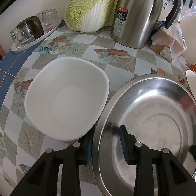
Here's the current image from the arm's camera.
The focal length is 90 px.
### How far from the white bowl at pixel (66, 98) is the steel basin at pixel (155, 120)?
About 16.7 centimeters

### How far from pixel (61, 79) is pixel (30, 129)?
About 11.9 centimeters

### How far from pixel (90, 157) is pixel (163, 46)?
About 33.0 centimeters

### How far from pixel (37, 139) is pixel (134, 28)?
About 34.5 centimeters

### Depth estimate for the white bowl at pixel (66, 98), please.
About 16.9 centimeters

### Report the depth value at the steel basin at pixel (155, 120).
About 13.5 centimeters

